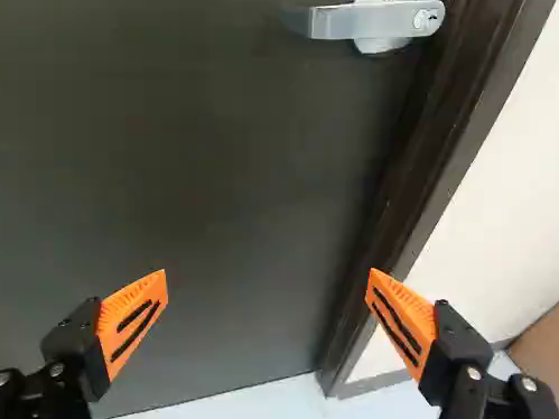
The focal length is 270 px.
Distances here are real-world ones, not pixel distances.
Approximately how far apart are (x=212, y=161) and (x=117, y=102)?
0.126m

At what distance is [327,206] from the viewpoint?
1.532 feet

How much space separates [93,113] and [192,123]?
0.347ft

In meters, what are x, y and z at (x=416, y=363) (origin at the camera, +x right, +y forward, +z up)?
(0.064, 0.129, -0.073)

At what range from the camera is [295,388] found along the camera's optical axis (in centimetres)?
91.4

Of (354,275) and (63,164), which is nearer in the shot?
(63,164)

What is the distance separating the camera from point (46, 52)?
0.786 ft

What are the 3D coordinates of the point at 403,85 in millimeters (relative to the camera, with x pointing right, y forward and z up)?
(162, 366, 162)

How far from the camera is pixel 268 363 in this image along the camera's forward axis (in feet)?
2.699

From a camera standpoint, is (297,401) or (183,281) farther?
(297,401)

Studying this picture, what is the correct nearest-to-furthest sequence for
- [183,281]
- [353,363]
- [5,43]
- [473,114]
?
[5,43], [473,114], [183,281], [353,363]

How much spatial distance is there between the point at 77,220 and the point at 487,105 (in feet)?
1.727

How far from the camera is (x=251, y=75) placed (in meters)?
0.304

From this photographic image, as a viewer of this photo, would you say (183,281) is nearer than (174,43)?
No

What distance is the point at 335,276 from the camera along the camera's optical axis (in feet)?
2.010

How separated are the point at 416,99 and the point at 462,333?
1.085 feet

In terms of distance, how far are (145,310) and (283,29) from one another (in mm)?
295

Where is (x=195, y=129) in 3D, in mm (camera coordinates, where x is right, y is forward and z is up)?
(-104, 324, 98)

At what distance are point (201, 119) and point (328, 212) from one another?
0.265m

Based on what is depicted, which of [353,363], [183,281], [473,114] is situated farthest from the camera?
[353,363]

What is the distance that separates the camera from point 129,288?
0.145 meters

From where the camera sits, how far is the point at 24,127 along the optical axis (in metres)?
0.270

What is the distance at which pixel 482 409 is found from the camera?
0.095 metres
